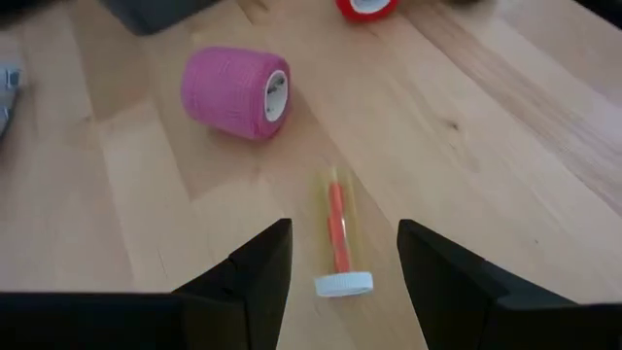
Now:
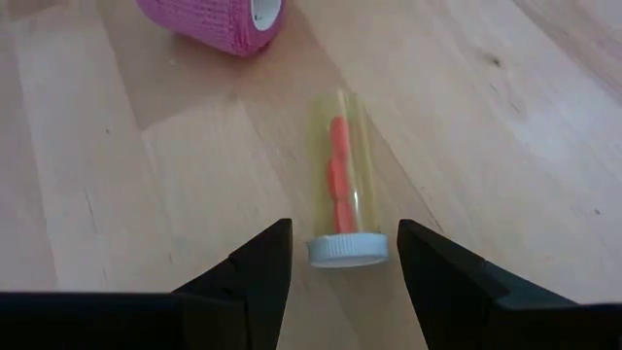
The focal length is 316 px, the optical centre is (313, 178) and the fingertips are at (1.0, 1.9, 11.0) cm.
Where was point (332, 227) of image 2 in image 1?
[332, 268]
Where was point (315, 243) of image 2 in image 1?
[321, 280]
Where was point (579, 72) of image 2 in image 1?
[522, 130]
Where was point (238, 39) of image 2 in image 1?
[256, 129]
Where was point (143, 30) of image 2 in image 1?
[189, 128]
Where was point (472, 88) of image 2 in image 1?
[436, 150]
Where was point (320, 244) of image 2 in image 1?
[324, 281]
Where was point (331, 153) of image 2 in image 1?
[329, 211]
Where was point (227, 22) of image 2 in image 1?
[248, 115]
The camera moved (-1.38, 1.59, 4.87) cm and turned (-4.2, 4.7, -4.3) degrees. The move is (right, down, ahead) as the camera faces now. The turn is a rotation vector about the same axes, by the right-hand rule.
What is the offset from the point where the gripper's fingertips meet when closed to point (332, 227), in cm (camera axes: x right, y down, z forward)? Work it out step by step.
Same point in image 1: (332, 268)
Lens distortion: small
Without the rotation = (332, 268) rotated by (4.2, -4.7, 4.3) degrees = (300, 244)
Parallax in x = 300 - 332 = -32 px
Pixels from centre = 300 - 313 = -13 px
Depth = (focal length * move right - pixels from centre * move ahead) / parallax = (316 * (-1.38) - (-13) * 4.87) / (-32) = (-436.08 - (-63.31)) / (-32) = -372.77 / (-32) = 11.6 cm
Right of the camera = (x - centre x) * depth / focal length = (332 - 313) * 11.6 / 316 = 0.7 cm
Down from the camera = (y - centre y) * depth / focal length = (227 - 178) * 11.6 / 316 = 1.8 cm
Offset = (right, down, depth) - fingertips = (0.7, 1.8, 11.6) - (1.0, 1.9, 11.0) = (-0.3, -0.1, 0.6) cm
Is that point where the fingertips would close? maybe
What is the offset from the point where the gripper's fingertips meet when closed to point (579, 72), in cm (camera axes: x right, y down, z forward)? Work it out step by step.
Same point in image 1: (522, 130)
Lens distortion: small
Without the rotation = (522, 130) rotated by (4.2, -4.7, 4.3) degrees = (492, 123)
Parallax in x = 492 - 579 = -87 px
Pixels from centre = 492 - 313 = 179 px
Depth = (focal length * move right - pixels from centre * move ahead) / parallax = (316 * (-1.38) - 179 * 4.87) / (-87) = (-436.08 - 871.73) / (-87) = -1307.81 / (-87) = 15.0 cm
Right of the camera: about 12.8 cm
Down from the camera: about -5.1 cm
Offset = (right, down, depth) - fingertips = (12.8, -5.1, 15.0) - (1.0, 1.9, 11.0) = (11.8, -7.0, 4.0) cm
Is that point where the fingertips would close? no
